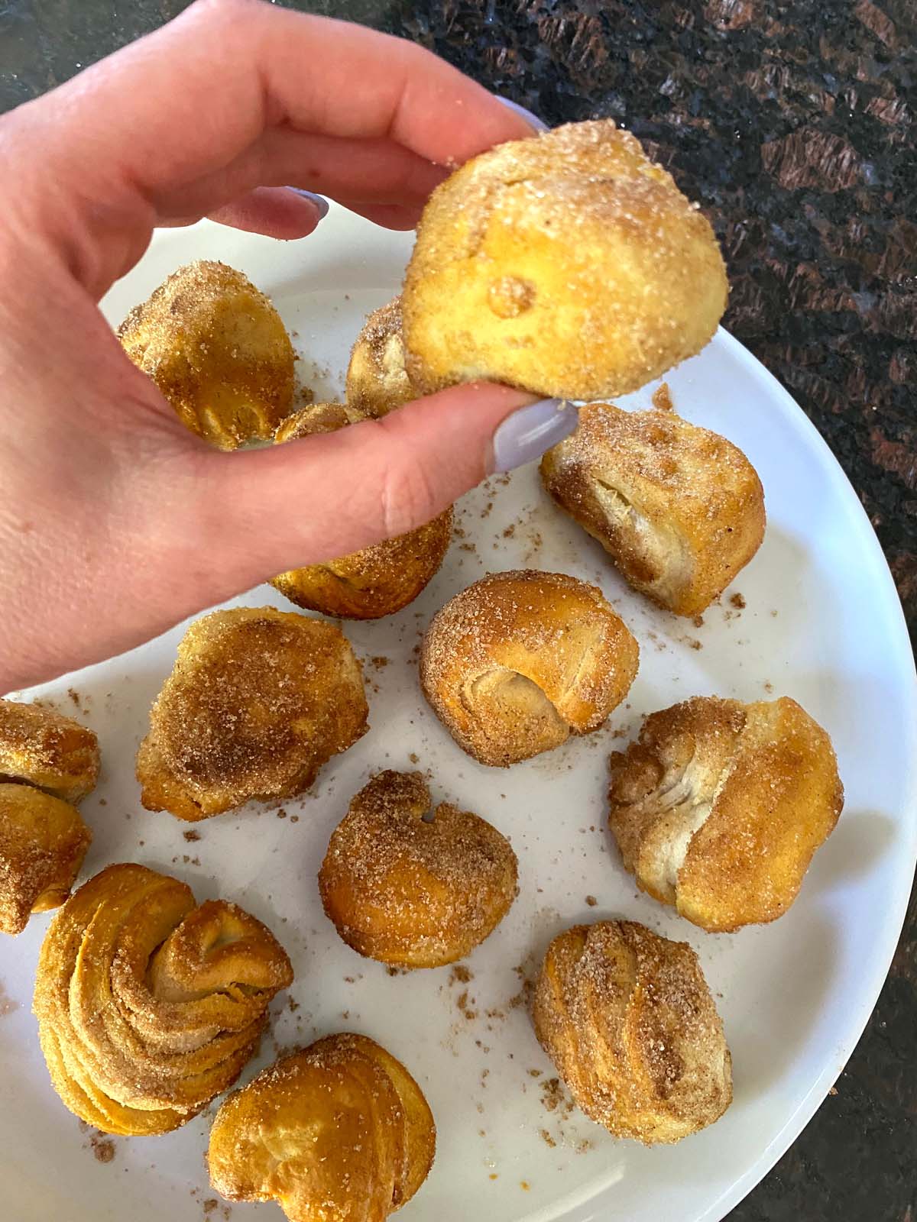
(1) 39 millimetres of clearance, enough for the golden brown pastry at pixel (560, 270)?
Solution: no
(2) Give the depth of the golden brown pastry at pixel (560, 270) relative to the camera. Roughly is fine.
Solution: about 175 millimetres
